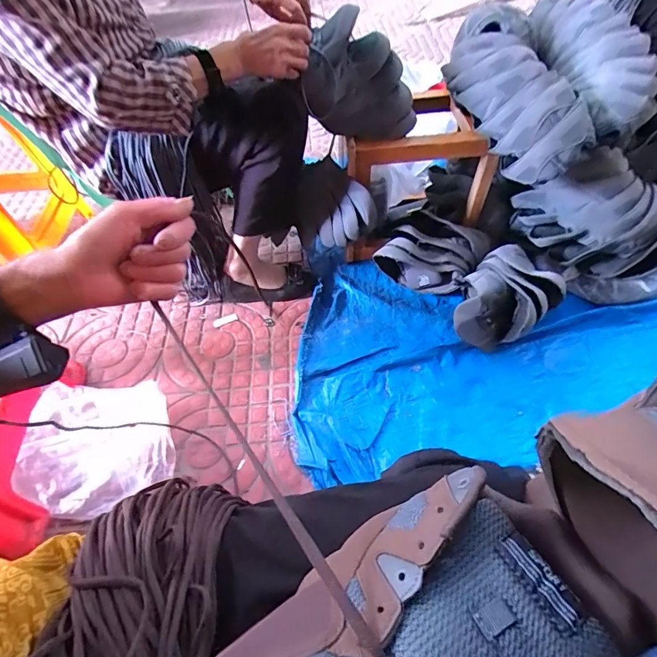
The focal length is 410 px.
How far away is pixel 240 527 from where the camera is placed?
14.07 inches

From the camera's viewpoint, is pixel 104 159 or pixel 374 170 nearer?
pixel 104 159

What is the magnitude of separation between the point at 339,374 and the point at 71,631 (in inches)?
24.02

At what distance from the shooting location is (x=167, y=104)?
597mm

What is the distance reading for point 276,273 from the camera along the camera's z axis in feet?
3.286

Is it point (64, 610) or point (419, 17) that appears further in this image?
point (419, 17)

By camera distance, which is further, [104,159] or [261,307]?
[261,307]

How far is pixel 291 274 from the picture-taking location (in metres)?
1.005

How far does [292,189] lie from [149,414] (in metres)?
0.526

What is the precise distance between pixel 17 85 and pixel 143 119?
0.668 ft

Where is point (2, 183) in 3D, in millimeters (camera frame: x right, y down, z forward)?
(-827, -369, 1043)

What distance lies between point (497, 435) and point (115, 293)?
2.280 ft

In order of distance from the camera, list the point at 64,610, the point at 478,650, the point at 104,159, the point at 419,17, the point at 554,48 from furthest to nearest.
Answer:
the point at 419,17, the point at 554,48, the point at 104,159, the point at 64,610, the point at 478,650

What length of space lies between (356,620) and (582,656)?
96 millimetres

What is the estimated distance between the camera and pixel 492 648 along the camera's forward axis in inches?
6.88

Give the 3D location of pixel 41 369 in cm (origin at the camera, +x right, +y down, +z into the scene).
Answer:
(-20.4, 2.9, 29.2)

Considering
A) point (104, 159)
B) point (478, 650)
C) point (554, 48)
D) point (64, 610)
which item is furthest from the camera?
point (554, 48)

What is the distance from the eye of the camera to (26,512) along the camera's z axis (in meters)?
0.680

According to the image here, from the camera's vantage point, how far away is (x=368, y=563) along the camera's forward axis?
0.217 m

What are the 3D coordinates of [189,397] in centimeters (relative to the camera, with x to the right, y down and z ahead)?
(-28.5, 14.1, 84.2)

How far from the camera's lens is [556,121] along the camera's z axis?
2.307ft

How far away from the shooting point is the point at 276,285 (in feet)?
3.260

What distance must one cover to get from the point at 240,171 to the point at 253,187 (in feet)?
0.136
